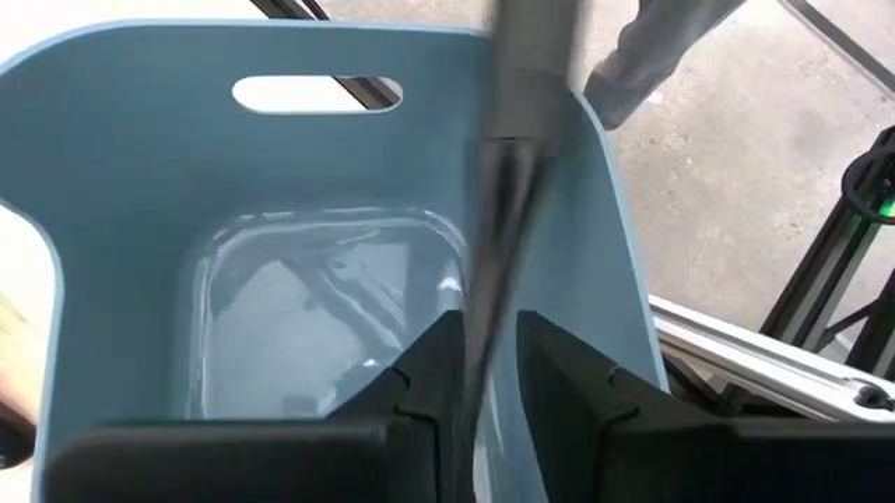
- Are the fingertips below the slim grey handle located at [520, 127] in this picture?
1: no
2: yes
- 2: yes
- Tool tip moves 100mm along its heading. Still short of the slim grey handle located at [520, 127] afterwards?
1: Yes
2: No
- 2: No
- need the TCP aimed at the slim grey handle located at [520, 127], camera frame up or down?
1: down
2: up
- 2: up
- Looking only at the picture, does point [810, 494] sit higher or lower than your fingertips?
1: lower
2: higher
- 1: lower
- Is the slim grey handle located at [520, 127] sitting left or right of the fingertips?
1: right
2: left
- 1: right
